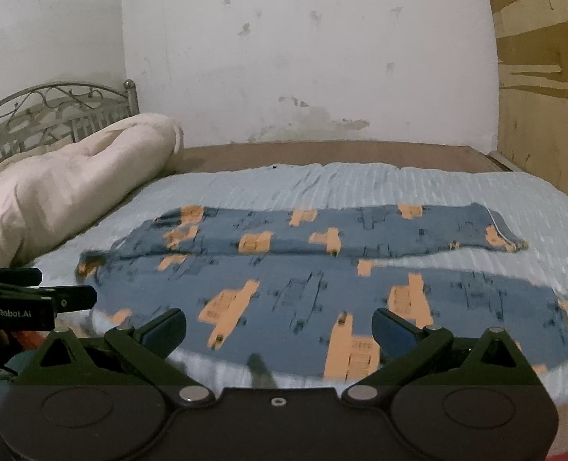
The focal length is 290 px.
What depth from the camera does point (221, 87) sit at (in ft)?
5.08

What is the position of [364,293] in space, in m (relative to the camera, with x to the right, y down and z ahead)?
(0.081, 0.063, 0.277)

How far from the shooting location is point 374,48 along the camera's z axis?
121.3 centimetres

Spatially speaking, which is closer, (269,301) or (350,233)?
(269,301)

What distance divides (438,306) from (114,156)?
0.83m

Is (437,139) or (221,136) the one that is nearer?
(437,139)

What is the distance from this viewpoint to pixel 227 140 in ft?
5.60

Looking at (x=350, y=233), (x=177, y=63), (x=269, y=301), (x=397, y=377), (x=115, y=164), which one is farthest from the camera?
(x=177, y=63)

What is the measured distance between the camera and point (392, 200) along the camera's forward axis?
0.51 m

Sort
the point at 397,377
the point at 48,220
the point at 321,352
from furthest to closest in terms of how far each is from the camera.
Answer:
1. the point at 48,220
2. the point at 321,352
3. the point at 397,377

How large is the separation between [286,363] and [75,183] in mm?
652

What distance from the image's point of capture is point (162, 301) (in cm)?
28.8

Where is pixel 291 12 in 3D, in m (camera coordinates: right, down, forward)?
(0.046, -1.183, 1.232)

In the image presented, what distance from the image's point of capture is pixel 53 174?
52.2cm

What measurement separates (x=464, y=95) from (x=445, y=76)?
141mm

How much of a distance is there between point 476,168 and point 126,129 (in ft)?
4.30

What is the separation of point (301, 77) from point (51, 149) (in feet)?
4.74

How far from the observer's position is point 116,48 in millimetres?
1480

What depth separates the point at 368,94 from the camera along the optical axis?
4.400ft

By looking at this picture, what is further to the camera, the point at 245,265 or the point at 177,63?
the point at 177,63

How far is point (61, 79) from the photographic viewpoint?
1135 mm

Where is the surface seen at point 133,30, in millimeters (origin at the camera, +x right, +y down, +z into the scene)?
(-1060, -1447, 1474)

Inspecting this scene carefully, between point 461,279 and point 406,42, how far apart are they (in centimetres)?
140.8
